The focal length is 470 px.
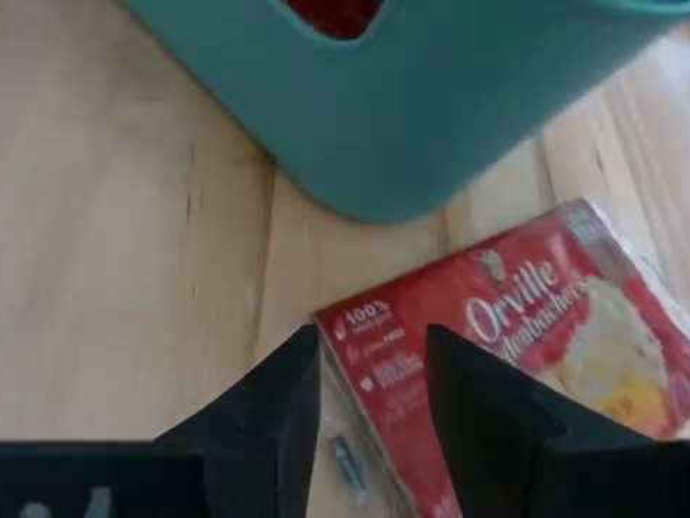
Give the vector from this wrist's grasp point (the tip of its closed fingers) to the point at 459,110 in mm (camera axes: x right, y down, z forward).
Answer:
(24, -60, 19)

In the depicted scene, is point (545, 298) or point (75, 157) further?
point (545, 298)

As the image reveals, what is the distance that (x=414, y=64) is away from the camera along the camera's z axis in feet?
0.372

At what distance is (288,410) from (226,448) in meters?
0.026

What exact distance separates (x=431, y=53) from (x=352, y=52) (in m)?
0.020

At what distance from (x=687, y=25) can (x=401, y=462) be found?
441mm

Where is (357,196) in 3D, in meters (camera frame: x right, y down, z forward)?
(0.004, -0.023, 0.175)

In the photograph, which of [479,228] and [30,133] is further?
[479,228]

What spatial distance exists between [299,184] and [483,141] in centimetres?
7.2

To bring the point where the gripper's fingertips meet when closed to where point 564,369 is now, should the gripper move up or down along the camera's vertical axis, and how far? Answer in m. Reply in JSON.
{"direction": "down", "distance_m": 0.022}

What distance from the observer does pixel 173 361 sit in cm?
14.8

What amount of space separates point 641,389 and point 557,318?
43 millimetres

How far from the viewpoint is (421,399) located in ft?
0.508

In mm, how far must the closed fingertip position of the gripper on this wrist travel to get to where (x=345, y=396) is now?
57

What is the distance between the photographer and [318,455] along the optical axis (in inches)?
5.89

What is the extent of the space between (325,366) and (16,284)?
0.338 feet

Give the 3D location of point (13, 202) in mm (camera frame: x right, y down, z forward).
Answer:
(-112, -19, 153)

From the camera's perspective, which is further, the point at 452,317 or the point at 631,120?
the point at 631,120

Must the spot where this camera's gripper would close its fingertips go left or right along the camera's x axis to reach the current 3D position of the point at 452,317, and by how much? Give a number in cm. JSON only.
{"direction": "right", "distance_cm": 3.2}

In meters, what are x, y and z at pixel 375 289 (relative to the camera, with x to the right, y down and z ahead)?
(0.011, 0.011, 0.169)

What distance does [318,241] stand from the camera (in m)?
0.185

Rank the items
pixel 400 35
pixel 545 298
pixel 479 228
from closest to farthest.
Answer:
pixel 400 35, pixel 545 298, pixel 479 228

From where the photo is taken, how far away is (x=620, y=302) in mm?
202

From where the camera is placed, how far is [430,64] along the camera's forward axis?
113 mm

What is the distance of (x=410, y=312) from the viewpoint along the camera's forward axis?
0.167 metres

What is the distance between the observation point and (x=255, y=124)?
174mm

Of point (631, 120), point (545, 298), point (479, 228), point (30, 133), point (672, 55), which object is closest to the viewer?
point (30, 133)
